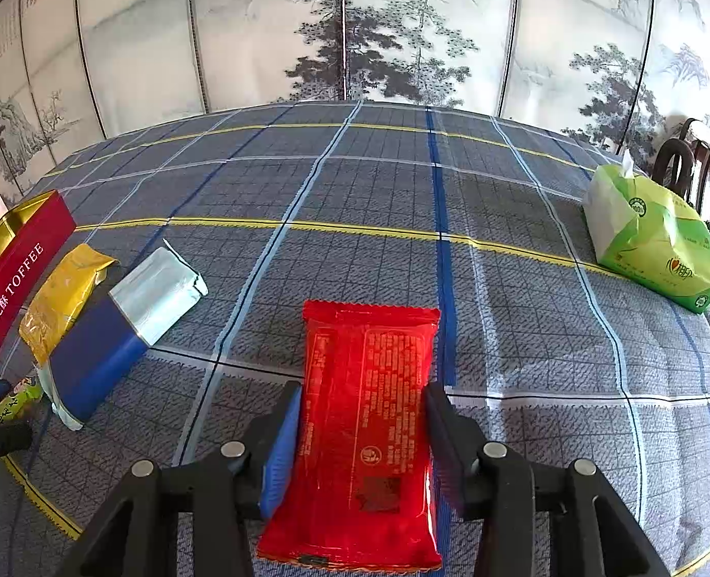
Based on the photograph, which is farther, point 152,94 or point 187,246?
point 152,94

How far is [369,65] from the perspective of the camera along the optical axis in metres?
0.738

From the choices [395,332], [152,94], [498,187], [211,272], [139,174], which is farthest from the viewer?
[152,94]

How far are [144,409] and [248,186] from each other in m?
0.194

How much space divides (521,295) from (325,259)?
0.377ft

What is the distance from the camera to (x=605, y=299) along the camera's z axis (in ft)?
0.523

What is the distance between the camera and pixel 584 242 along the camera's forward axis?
200 millimetres

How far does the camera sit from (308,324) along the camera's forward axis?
12.9cm

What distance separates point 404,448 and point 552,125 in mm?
1129

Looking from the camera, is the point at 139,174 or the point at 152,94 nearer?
the point at 139,174

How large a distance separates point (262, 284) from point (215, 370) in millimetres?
56

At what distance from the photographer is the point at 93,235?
220mm

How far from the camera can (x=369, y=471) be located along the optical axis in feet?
0.293

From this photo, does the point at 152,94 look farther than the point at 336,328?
Yes

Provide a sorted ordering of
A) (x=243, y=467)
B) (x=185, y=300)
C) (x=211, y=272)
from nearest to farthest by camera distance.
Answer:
1. (x=243, y=467)
2. (x=185, y=300)
3. (x=211, y=272)

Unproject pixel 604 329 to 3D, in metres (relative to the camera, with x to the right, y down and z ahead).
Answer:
(0.147, 0.022, 0.142)

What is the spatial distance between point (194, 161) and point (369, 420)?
33.5cm

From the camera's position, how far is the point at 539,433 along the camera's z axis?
10.6 centimetres

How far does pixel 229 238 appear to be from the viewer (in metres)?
0.199

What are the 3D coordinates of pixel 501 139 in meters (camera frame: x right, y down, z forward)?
(0.187, -0.194, 0.343)

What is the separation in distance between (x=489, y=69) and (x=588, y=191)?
0.784 meters

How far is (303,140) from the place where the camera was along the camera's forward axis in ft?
1.042

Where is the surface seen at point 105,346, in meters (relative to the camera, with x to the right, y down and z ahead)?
(-0.127, 0.027, 0.121)
